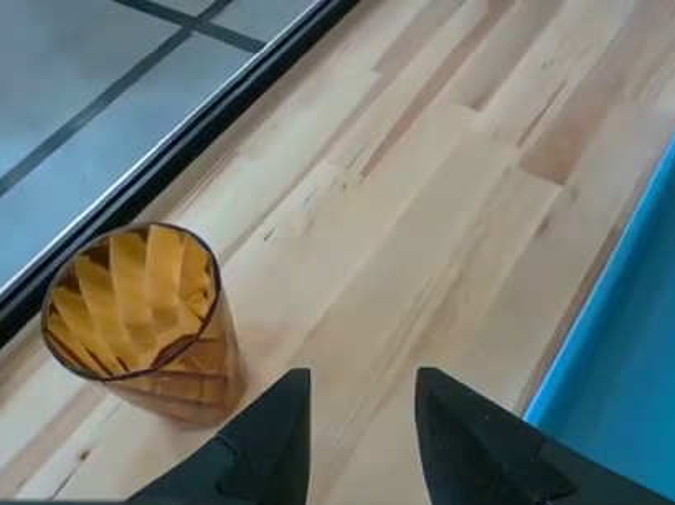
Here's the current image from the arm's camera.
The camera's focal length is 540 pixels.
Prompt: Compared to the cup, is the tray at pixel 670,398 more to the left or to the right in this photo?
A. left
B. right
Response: B

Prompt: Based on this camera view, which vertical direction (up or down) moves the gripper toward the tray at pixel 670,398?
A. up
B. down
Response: B

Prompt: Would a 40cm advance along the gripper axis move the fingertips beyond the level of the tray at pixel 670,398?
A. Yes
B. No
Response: A

